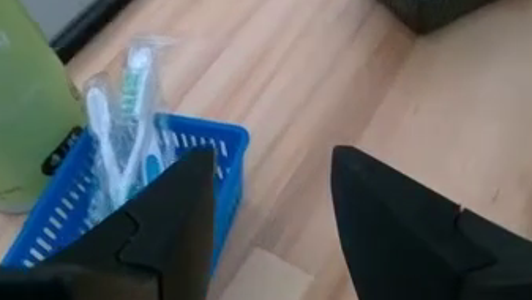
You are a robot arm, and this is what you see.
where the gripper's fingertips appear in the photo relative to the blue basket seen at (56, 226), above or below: Above.
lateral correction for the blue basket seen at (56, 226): Left.
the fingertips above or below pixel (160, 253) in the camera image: Above.
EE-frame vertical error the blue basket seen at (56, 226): Down by 13 cm.
